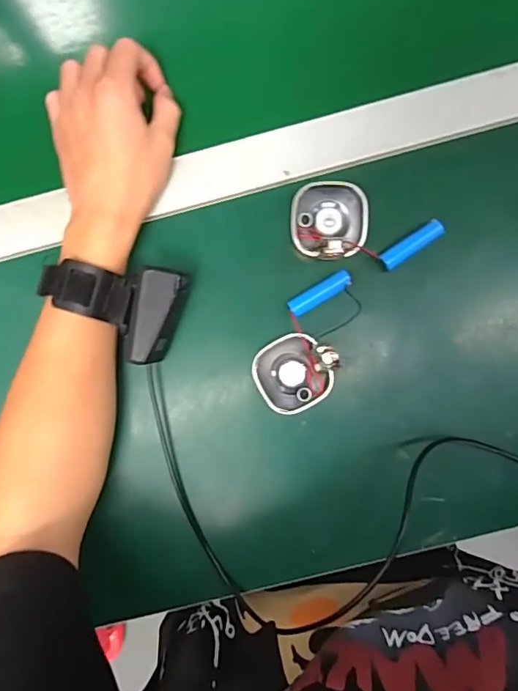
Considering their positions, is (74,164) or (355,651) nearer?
(355,651)

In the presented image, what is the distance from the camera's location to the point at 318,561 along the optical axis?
376 millimetres

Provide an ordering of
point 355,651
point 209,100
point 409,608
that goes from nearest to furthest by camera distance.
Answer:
point 355,651 → point 409,608 → point 209,100

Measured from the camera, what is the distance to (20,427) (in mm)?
326

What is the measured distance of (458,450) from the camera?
38.1 centimetres

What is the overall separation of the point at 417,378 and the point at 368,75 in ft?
1.401

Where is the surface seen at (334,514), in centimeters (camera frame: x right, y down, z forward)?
(5.8, 12.9, 37.7)

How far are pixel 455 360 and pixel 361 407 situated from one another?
3.17 inches

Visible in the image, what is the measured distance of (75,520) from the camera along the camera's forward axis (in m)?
0.337

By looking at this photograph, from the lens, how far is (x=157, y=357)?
36.1cm

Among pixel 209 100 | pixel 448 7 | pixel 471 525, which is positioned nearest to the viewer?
pixel 471 525

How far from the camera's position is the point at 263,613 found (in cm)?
39.1

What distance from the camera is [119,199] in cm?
34.5

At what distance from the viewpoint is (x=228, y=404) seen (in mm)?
385

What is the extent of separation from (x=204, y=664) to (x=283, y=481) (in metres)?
0.133

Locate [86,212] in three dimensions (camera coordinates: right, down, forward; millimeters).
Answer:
(-122, -93, 352)

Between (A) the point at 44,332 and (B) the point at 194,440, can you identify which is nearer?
(A) the point at 44,332

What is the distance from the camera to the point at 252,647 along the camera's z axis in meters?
0.344

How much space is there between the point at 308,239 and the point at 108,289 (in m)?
0.154

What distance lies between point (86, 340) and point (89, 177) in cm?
11.4

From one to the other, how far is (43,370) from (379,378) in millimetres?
245

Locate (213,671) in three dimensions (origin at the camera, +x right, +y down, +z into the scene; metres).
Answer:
(-0.029, 0.205, 0.304)

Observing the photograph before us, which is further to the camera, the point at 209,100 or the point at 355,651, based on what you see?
the point at 209,100
